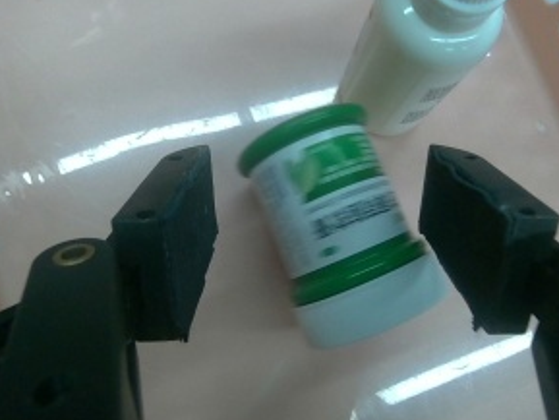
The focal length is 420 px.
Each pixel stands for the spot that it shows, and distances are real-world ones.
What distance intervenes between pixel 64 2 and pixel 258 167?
9.3cm

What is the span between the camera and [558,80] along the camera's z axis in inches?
5.56

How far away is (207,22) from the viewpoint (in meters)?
0.145

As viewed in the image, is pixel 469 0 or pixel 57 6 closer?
pixel 469 0

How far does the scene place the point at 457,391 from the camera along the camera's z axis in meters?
0.132

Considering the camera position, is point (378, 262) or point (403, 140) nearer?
point (378, 262)

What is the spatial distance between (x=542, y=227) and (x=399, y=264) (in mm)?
34

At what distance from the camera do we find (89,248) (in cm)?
7.2

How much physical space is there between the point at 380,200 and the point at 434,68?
0.034 meters

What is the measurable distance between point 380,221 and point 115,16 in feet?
0.370

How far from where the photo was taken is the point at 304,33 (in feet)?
0.482

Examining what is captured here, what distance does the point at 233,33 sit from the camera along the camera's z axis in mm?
145

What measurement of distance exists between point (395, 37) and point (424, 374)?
3.99 inches

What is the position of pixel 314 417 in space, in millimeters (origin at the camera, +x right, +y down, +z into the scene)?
(11, 63, 128)

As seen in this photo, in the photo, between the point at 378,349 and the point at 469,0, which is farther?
the point at 378,349

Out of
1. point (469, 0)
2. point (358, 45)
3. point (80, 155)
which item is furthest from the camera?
point (80, 155)

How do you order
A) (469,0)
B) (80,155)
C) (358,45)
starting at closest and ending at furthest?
(469,0), (358,45), (80,155)

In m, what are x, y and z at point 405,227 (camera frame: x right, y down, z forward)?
(0.030, 0.004, 0.099)

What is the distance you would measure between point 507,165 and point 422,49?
0.072 meters

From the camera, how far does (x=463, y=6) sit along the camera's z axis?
0.083 metres

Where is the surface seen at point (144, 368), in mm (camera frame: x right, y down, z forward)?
(-40, 47, 128)

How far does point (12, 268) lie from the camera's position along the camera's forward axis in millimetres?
129

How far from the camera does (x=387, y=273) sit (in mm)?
100
